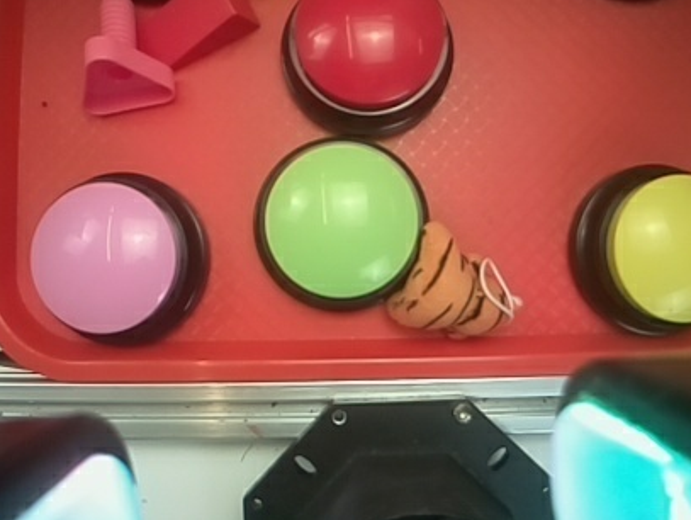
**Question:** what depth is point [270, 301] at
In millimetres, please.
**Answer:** 285 mm

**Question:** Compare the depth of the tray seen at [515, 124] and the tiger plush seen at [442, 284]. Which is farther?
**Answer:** the tray

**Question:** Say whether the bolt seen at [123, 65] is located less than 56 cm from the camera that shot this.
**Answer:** yep

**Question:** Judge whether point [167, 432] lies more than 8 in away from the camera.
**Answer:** yep

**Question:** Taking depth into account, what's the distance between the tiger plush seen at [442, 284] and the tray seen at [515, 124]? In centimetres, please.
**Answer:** 10.2 cm

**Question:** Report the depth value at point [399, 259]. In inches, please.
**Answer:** 10.0 in

